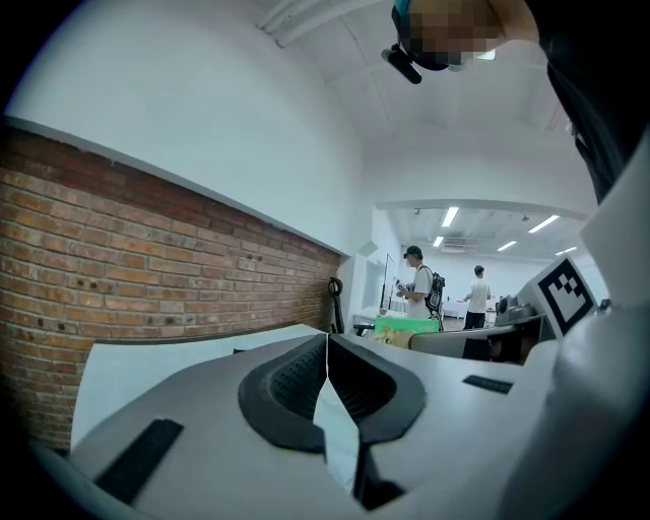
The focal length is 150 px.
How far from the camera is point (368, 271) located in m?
2.334

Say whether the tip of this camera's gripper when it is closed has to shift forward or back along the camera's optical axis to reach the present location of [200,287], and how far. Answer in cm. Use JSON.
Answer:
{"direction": "forward", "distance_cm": 48.3}

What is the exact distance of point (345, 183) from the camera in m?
1.501

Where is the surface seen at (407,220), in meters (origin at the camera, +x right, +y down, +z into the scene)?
(2.377, -1.134, 4.124)

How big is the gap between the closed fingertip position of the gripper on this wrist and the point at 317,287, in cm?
133.1

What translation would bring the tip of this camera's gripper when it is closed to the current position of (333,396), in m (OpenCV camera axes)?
(0.015, 0.389, 0.287)

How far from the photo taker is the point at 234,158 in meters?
0.551

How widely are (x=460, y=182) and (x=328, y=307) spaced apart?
6.781 feet

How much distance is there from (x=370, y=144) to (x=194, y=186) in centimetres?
236.8

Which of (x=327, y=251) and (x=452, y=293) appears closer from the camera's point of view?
(x=327, y=251)

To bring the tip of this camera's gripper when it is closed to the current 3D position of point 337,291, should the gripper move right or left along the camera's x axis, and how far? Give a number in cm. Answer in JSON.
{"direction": "right", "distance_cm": 8.7}

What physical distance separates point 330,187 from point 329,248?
54.5 cm

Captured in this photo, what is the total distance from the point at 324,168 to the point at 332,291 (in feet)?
3.598

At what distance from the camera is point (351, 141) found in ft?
5.268

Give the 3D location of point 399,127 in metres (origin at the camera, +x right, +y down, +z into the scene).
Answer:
(0.958, -1.738, 1.531)

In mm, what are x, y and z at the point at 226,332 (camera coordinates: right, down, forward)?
(-538, 396, 699)

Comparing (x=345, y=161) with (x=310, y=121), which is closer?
(x=310, y=121)

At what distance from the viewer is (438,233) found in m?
4.503

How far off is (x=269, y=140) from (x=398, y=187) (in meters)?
1.537

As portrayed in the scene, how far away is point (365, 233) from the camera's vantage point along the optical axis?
168.0 cm

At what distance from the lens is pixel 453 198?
132.8 centimetres

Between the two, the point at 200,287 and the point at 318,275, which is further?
the point at 318,275

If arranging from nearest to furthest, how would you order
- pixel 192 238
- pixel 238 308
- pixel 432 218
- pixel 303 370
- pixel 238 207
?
1. pixel 303 370
2. pixel 192 238
3. pixel 238 207
4. pixel 238 308
5. pixel 432 218

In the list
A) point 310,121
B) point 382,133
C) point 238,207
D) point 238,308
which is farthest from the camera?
point 382,133

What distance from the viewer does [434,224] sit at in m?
4.048

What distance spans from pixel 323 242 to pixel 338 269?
617 millimetres

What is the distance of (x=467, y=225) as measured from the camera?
3638 mm
